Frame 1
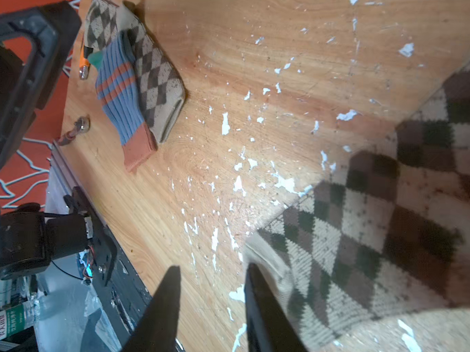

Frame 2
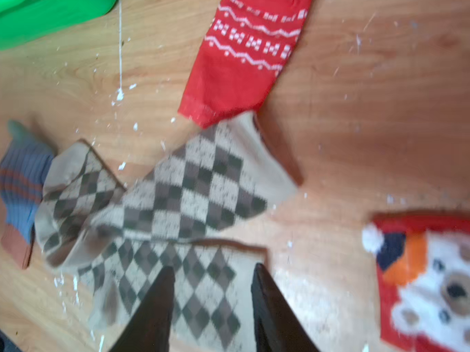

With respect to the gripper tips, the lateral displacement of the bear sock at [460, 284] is 133 mm right.
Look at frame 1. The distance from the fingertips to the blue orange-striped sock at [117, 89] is 302 mm.
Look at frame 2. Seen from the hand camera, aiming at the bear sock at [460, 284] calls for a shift down.
